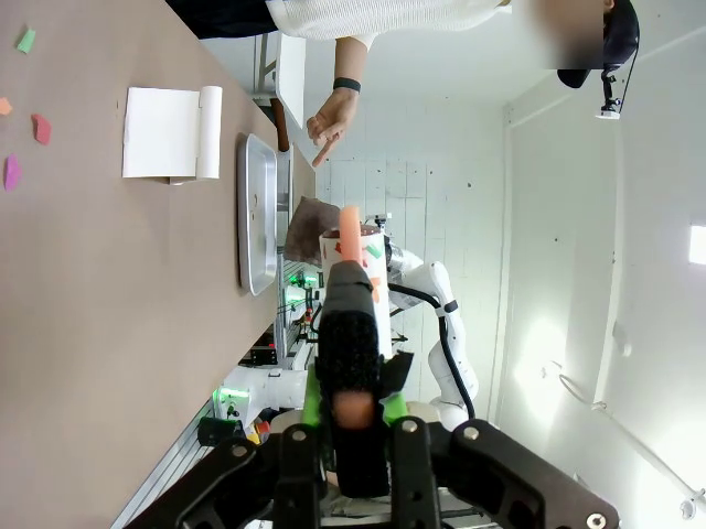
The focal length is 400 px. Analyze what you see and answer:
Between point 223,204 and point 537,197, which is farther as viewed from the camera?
point 537,197

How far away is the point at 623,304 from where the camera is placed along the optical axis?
202.9cm

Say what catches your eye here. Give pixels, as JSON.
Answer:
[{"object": "lint roller", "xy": [351, 249]}]

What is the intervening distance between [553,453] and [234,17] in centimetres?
332.2

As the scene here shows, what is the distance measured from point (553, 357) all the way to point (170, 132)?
10.568 feet

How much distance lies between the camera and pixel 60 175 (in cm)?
26.1

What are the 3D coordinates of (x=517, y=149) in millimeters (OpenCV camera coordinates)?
(1577, -1352, 3615)

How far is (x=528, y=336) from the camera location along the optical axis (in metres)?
3.457

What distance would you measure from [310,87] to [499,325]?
324.6cm

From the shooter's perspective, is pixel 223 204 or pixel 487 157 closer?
pixel 223 204

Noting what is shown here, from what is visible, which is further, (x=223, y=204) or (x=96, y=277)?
(x=223, y=204)

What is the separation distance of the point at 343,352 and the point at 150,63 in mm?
459

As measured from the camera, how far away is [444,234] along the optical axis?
4062 millimetres

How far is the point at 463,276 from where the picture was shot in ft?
13.539

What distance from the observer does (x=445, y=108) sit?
3875 mm

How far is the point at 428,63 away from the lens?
307.1cm

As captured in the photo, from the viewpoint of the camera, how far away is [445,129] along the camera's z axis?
3.907 metres

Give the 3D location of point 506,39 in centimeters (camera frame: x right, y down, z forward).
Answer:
(108.5, -181.4, 242.0)
